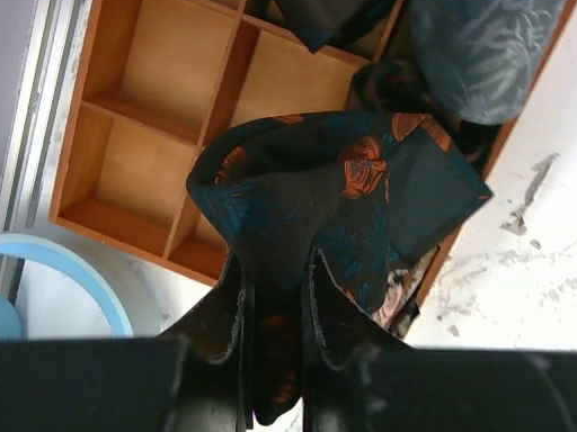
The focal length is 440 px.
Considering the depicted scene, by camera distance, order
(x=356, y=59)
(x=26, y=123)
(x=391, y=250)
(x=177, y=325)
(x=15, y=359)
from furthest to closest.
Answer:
(x=26, y=123) → (x=356, y=59) → (x=391, y=250) → (x=177, y=325) → (x=15, y=359)

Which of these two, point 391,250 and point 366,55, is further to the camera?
point 366,55

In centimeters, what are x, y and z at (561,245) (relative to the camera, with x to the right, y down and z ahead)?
(19.7, 2.1, 31.6)

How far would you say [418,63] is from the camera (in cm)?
23.7

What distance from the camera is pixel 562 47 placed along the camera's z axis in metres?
0.28

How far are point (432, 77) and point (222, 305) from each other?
0.18 metres

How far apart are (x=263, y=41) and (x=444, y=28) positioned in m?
0.13

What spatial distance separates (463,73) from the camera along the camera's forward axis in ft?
0.68

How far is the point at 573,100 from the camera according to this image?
0.939ft

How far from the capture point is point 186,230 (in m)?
0.33

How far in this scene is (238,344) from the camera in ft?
0.23

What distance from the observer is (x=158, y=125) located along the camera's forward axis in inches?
11.48

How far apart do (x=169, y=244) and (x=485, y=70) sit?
21.9 cm

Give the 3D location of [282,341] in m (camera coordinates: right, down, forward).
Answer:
(-0.001, 0.028, 0.101)

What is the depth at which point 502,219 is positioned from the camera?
31.6 cm

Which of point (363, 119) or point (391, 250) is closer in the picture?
point (363, 119)

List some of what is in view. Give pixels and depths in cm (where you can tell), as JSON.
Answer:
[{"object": "black-and-orange tie", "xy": [338, 199]}, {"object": "wooden tray", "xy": [152, 64], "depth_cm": 30.9}]

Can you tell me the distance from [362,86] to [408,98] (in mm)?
31
